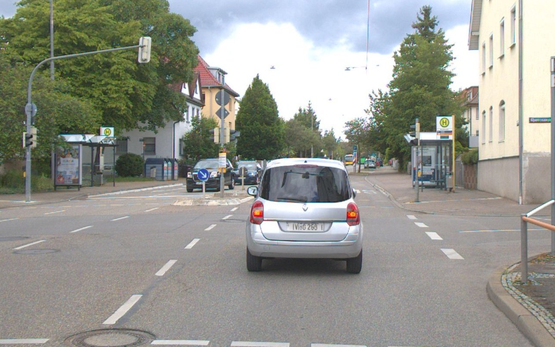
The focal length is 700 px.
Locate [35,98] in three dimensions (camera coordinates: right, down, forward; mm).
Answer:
(-11257, -3326, 32798)

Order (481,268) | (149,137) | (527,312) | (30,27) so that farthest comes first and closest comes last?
(149,137) > (30,27) > (481,268) > (527,312)

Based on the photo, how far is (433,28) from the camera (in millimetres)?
75251

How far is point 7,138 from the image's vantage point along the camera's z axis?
31.3m

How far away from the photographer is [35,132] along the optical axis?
29930 millimetres

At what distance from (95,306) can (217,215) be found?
43.5ft

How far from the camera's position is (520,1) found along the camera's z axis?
961 inches

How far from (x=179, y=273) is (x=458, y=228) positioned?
385 inches

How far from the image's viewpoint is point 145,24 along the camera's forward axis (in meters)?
50.1

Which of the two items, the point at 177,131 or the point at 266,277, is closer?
the point at 266,277

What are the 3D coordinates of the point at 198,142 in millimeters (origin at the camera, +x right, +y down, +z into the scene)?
(-7150, -2670, 63578)

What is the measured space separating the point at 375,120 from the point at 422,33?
40.0ft

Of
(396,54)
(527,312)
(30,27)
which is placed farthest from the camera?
(396,54)

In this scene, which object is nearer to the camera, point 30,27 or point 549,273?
point 549,273

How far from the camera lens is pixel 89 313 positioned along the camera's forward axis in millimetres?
7261

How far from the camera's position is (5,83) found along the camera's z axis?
35.3m

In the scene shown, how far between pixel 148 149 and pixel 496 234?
49489mm

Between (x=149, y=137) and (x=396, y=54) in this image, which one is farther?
(x=396, y=54)

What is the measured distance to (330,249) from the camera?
29.9ft

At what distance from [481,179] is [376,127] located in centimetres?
3985

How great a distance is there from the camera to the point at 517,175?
972 inches

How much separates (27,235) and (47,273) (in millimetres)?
6378

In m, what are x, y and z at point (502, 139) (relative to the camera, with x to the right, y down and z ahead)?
(9.16, -1.31, 28.28)
